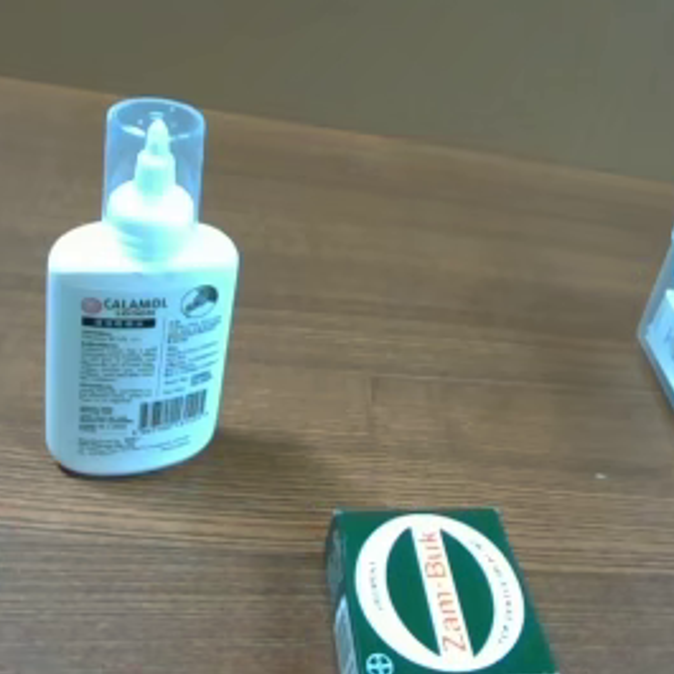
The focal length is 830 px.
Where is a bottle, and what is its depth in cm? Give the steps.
Position in the image: (141, 265)
Edge pixels: (49, 287), (235, 287)
Apparent size = 235 - 49 = 186 px
Actual size: about 6.0 cm
Distance = focal length * actual size / apparent size = 830 * 6.0 / 186 = 26.8 cm
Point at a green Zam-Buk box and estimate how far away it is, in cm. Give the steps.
Position in the image: (428, 593)
Edge pixels: (331, 596), (527, 596)
Apparent size = 527 - 331 = 196 px
Actual size: about 6.4 cm
Distance = focal length * actual size / apparent size = 830 * 6.4 / 196 = 27.1 cm
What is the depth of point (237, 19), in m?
0.579
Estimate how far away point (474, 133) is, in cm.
64.2
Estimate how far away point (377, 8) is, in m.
0.585
